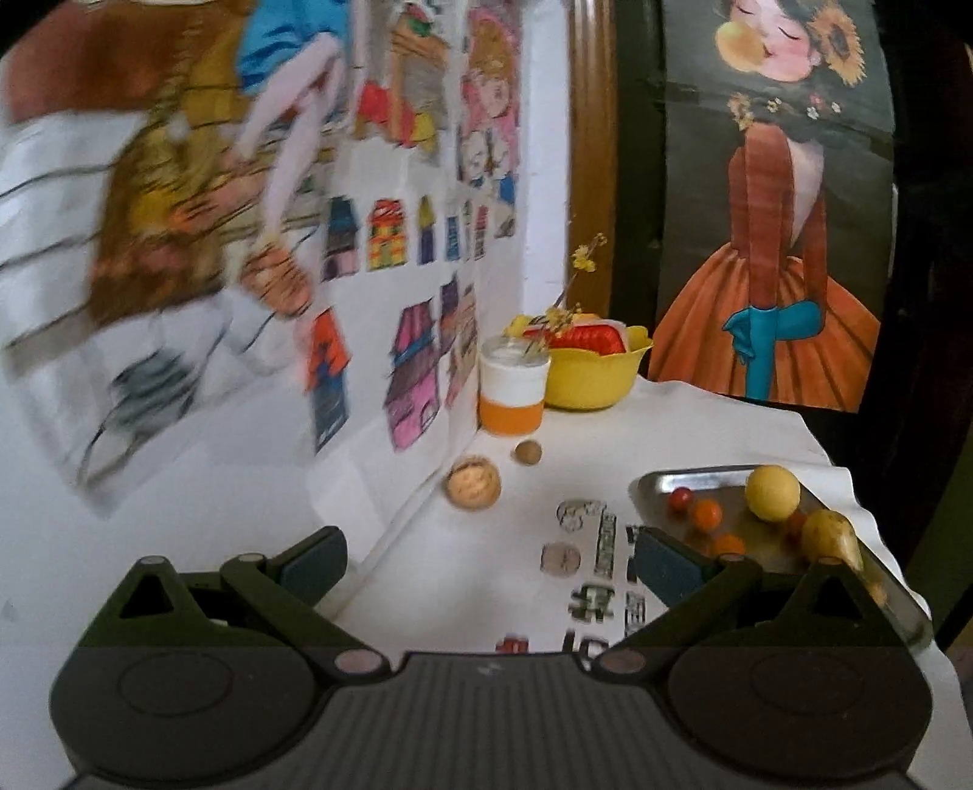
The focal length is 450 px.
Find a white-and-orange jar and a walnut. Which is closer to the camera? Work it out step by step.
White-and-orange jar: at (511, 389), depth ≈ 51.6 cm
Walnut: at (475, 484), depth ≈ 38.9 cm
Comparison: 38.9 < 51.6
Closer: walnut
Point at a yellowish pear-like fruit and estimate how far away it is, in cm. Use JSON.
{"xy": [831, 535], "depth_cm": 29.1}
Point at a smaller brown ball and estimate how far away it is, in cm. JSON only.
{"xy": [528, 453], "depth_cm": 48.3}
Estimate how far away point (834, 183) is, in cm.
67.5
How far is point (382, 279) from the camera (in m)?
0.280
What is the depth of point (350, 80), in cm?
20.4
